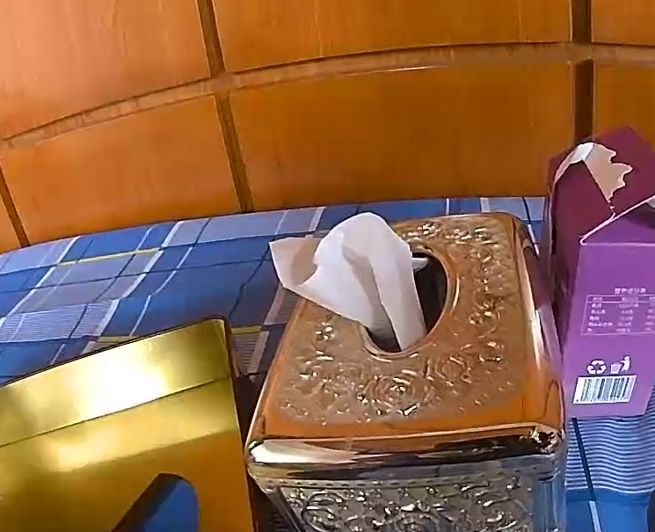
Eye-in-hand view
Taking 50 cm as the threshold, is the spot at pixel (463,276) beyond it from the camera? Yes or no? no
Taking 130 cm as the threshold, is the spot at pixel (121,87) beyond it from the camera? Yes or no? no
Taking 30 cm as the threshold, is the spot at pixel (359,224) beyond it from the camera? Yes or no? no
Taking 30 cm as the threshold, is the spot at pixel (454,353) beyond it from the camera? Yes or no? no
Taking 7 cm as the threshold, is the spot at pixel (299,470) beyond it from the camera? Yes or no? yes
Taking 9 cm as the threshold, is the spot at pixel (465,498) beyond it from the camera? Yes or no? yes
